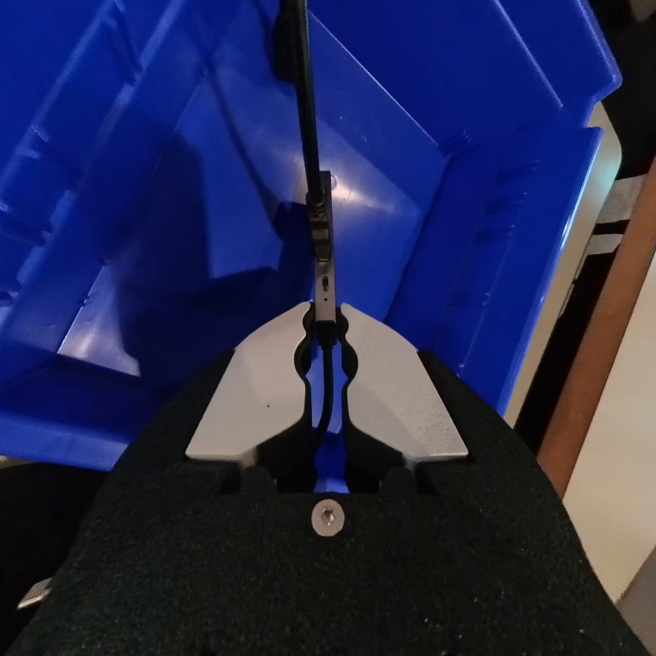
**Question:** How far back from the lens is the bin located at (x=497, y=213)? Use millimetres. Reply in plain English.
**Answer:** The distance between the lens and the bin located at (x=497, y=213) is 184 millimetres.

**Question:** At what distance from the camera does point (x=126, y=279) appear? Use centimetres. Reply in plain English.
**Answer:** Seen from the camera, point (x=126, y=279) lies at a depth of 15.2 centimetres.

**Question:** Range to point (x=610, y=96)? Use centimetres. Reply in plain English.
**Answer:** Point (x=610, y=96) is at a depth of 62.7 centimetres.

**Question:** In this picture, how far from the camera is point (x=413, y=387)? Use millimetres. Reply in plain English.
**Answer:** Relative to the camera, point (x=413, y=387) sits at a depth of 80 millimetres.

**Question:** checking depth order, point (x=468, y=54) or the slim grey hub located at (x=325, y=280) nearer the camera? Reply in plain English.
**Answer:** Out of point (x=468, y=54) and the slim grey hub located at (x=325, y=280), closest to the camera is the slim grey hub located at (x=325, y=280).

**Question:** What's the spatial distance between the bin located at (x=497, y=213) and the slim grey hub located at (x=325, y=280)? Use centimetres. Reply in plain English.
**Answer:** The vector from the bin located at (x=497, y=213) to the slim grey hub located at (x=325, y=280) has a length of 13.4 centimetres.

